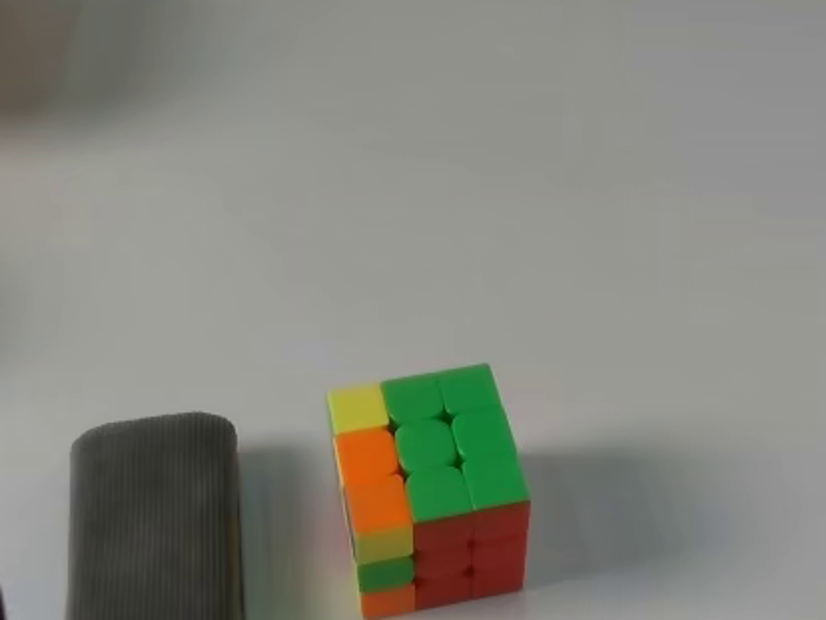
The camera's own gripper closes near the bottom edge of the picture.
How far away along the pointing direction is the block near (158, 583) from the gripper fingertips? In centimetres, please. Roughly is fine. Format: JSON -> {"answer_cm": 20}
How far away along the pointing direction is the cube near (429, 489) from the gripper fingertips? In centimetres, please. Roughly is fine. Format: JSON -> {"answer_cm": 19}
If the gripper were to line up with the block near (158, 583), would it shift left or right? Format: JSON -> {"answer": "left"}
